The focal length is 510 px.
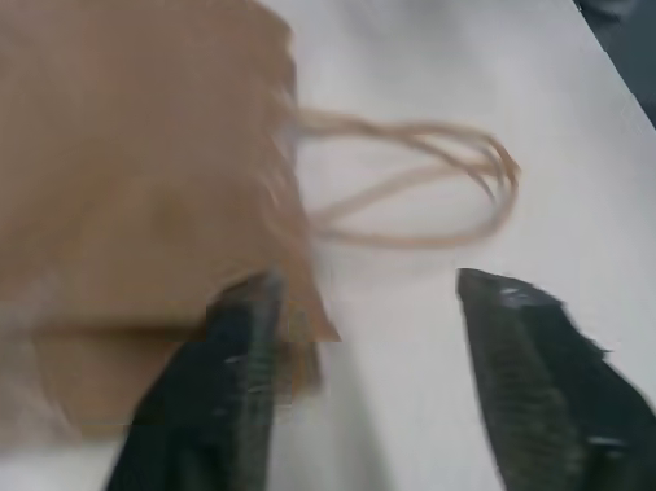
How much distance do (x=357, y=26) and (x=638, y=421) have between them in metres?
0.26

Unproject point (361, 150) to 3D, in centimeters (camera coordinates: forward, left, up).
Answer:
(23.3, -1.5, 4.3)

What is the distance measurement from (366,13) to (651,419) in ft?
0.89

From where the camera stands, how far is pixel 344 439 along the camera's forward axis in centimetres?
17.5

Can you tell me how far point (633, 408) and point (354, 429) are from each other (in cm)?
12.5

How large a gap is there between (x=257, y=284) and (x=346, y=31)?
0.23m

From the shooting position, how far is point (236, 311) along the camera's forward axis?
80 mm

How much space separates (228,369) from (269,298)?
0.02 metres

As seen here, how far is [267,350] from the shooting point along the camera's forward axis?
0.262 feet

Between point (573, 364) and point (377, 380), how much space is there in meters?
0.12

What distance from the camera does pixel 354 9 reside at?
0.945ft

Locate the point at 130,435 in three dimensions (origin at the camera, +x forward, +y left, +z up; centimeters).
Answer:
(6.3, 2.4, -2.4)

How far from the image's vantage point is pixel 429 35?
27.4 centimetres

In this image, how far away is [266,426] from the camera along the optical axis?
0.253 ft

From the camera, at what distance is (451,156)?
22.8cm

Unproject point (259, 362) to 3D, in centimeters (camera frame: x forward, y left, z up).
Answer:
(7.5, 1.0, -1.7)

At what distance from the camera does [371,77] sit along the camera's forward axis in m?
0.26

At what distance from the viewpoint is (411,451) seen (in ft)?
0.56
